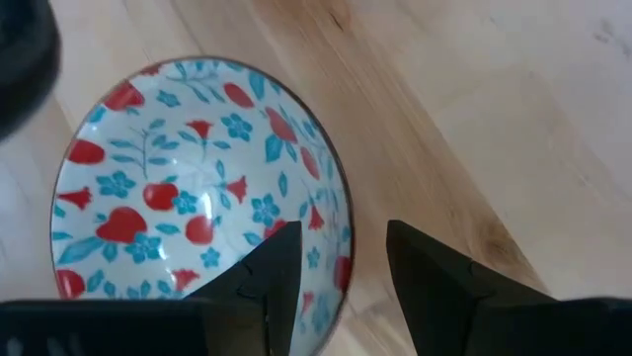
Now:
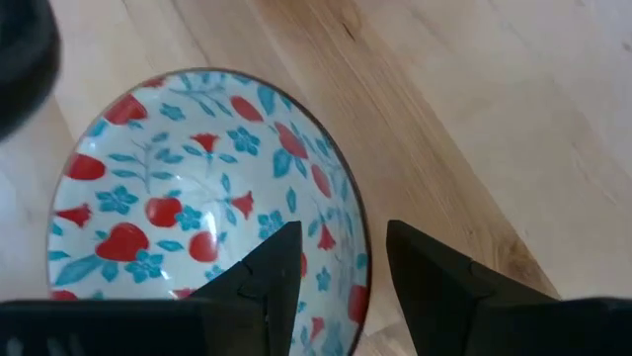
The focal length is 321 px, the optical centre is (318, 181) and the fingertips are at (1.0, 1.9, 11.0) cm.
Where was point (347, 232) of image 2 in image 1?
[334, 210]
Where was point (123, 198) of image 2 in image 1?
[122, 182]
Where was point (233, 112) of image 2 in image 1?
[226, 98]
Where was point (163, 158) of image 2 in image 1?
[160, 144]
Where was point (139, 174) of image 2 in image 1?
[137, 159]
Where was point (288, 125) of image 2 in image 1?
[278, 109]
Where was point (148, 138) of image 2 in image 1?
[145, 125]
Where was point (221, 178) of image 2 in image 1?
[216, 164]
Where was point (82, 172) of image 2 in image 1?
[83, 157]
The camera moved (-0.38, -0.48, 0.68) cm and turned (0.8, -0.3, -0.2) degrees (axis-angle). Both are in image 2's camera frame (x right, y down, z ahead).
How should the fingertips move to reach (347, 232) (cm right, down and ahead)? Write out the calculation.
Same point in image 1: (334, 210)
Lens distortion: small
Corrected for the turn = (334, 210) rotated by (-0.8, 0.3, 0.2) degrees = (336, 215)
Shift in y = 215 - 232 = -17 px
Pixels from centre = 215 - 181 = 34 px
Depth = (focal length * move down - pixels from centre * move ahead) / shift = (321 * (-0.48) - 34 * 0.68) / (-17) = (-154.08 - 23.12) / (-17) = -177.2 / (-17) = 10.4 cm
Right of the camera = (x - centre x) * depth / focal length = (347 - 318) * 10.4 / 321 = 0.9 cm
Down from the camera = (y - centre y) * depth / focal length = (232 - 181) * 10.4 / 321 = 1.7 cm
Offset = (right, down, depth) - fingertips = (0.9, 1.7, 10.4) - (1.0, 1.9, 11.0) = (-0.1, -0.2, -0.6) cm
Would closing now pinch that exact spot? yes
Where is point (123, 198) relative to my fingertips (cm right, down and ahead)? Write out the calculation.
Same point in image 1: (122, 182)
Lens distortion: small
Corrected for the turn = (122, 182) rotated by (-0.8, 0.3, 0.2) degrees = (124, 186)
Shift in y = 186 - 198 = -12 px
Pixels from centre = 186 - 181 = 5 px
Depth = (focal length * move down - pixels from centre * move ahead) / shift = (321 * (-0.48) - 5 * 0.68) / (-12) = (-154.08 - 3.4) / (-12) = -157.48 / (-12) = 13.1 cm
Right of the camera = (x - centre x) * depth / focal length = (123 - 318) * 13.1 / 321 = -8.0 cm
Down from the camera = (y - centre y) * depth / focal length = (198 - 181) * 13.1 / 321 = 0.7 cm
Offset = (right, down, depth) - fingertips = (-8.0, 0.7, 13.1) - (1.0, 1.9, 11.0) = (-9.0, -1.2, 2.1) cm
Would closing now pinch that exact spot? no
